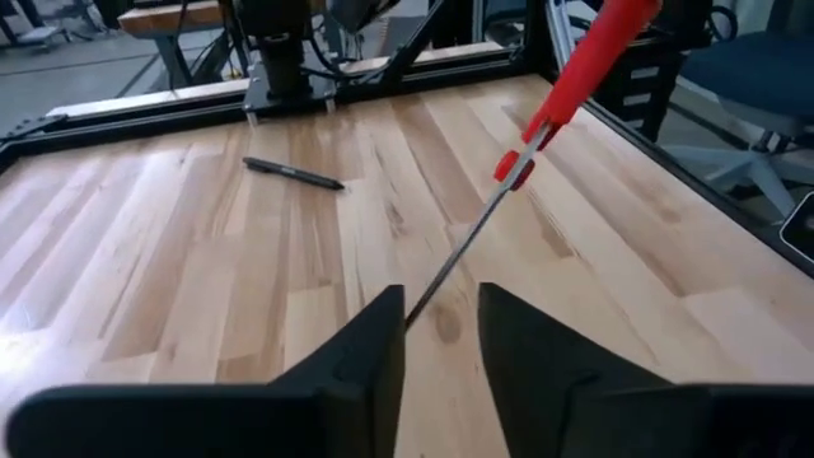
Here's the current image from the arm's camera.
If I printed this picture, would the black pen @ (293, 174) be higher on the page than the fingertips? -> yep
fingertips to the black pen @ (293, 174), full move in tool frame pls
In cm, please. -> 13.7 cm left, then 3.8 cm down, then 34.0 cm forward
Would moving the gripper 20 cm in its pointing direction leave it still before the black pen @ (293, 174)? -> yep
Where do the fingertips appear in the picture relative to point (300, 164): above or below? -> below
